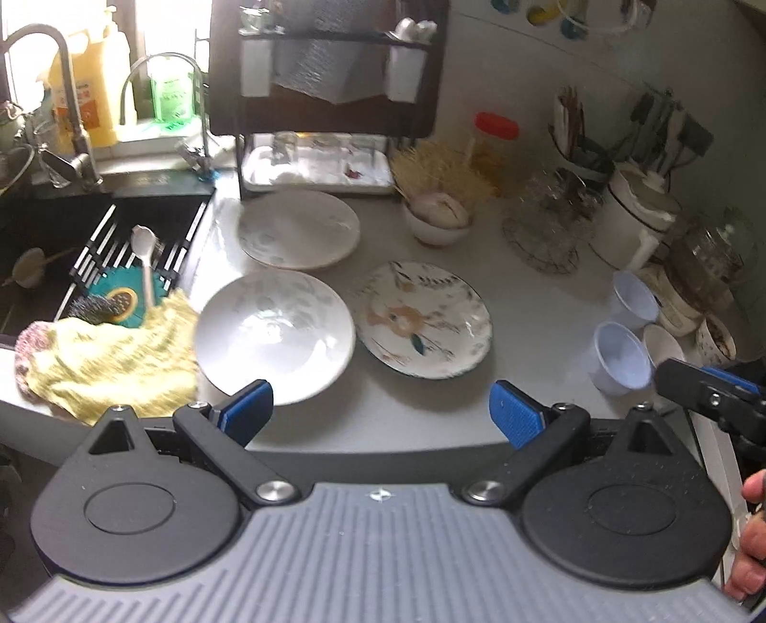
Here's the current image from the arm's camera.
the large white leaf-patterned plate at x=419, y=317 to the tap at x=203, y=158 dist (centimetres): 49.6
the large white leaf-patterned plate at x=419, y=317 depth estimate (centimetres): 47.1
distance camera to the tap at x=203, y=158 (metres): 0.581
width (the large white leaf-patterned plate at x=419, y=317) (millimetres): 182
